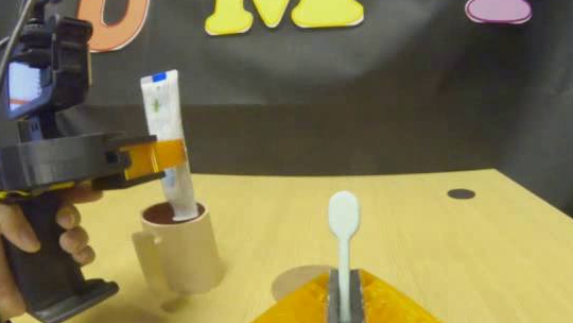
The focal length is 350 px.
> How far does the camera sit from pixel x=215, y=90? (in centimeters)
Measured from the camera, pixel x=215, y=90 is 74.6 centimeters away.
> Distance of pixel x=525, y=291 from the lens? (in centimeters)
Pixel x=525, y=291 sits 28.1 centimeters from the camera.
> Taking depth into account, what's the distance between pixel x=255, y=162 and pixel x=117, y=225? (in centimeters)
As the crow flies, pixel x=255, y=162 to pixel x=117, y=225 is 35.2 centimeters.
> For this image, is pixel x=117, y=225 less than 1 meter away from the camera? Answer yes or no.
Yes.
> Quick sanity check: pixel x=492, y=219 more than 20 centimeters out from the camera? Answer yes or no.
Yes.
